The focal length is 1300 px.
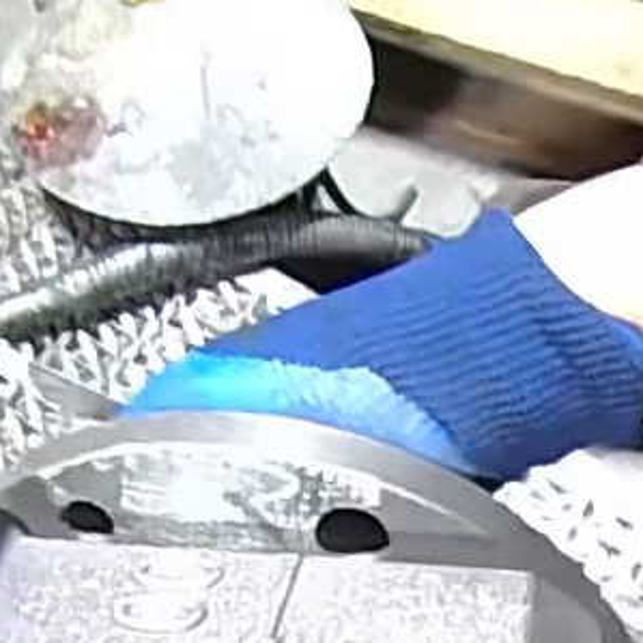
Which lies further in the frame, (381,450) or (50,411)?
(50,411)

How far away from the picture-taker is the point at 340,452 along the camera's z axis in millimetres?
310

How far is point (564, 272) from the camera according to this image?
322 millimetres

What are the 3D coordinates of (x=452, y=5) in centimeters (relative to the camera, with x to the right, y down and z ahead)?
(7.6, -18.2, 77.0)

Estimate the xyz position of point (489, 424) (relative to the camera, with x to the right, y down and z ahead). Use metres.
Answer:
(0.041, 0.025, 0.313)

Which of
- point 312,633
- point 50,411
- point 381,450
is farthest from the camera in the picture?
point 50,411

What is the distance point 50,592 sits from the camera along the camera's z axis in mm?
290

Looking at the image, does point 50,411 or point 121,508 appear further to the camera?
point 50,411

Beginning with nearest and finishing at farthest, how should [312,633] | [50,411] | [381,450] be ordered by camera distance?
[312,633]
[381,450]
[50,411]

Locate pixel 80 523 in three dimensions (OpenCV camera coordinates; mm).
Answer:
(-62, 52, 333)

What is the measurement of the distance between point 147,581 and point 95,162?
12.89 inches

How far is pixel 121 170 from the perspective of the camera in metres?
0.581

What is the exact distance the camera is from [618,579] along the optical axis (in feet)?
1.644

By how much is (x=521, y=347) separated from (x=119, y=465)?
0.335ft

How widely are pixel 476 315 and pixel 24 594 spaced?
12.3cm

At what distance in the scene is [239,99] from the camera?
1.968ft

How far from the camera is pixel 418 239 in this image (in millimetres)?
614

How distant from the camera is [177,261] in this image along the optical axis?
22.83 inches

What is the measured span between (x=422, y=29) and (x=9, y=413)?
355 mm

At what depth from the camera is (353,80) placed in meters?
0.609

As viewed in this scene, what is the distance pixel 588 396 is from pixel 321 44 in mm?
349
